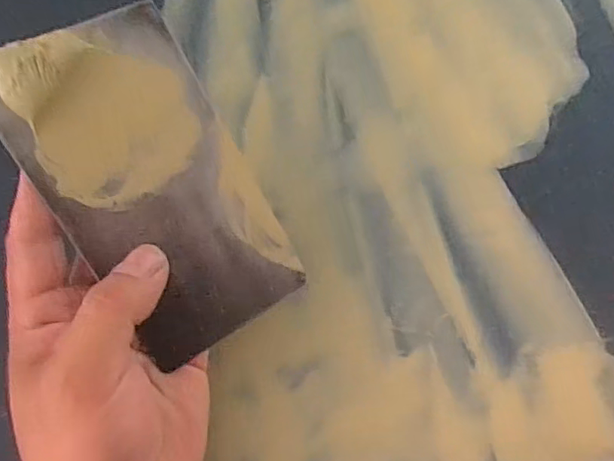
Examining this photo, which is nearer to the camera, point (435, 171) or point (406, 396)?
point (406, 396)

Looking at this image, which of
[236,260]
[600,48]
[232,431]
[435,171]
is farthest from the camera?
[600,48]

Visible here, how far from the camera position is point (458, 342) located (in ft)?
0.936

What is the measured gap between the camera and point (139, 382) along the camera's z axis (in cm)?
20.6

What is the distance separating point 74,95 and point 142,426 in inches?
4.84

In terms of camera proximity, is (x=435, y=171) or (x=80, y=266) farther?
(x=435, y=171)

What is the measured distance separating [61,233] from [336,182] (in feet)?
0.459

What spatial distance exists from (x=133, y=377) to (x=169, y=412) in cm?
3.2

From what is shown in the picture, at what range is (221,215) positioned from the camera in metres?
0.235

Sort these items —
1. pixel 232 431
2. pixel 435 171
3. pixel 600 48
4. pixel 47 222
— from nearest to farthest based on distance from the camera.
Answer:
pixel 47 222, pixel 232 431, pixel 435 171, pixel 600 48

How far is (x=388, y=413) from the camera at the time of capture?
273 mm

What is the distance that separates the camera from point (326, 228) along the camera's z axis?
29.3 centimetres

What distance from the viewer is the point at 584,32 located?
341 millimetres

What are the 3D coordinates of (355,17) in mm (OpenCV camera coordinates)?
(26, -116, 326)

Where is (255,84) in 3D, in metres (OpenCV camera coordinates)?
(-0.028, -0.077, 0.310)

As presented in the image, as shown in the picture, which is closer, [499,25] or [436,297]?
[436,297]

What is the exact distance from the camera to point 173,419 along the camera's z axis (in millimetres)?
228

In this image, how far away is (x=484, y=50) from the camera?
12.99 inches

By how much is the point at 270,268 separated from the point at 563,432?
0.529 feet

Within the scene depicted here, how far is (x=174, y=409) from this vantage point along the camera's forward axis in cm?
23.0

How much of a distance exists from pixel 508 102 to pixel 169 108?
0.189 meters

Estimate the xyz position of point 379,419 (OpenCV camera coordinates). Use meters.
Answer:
(0.034, 0.089, 0.272)
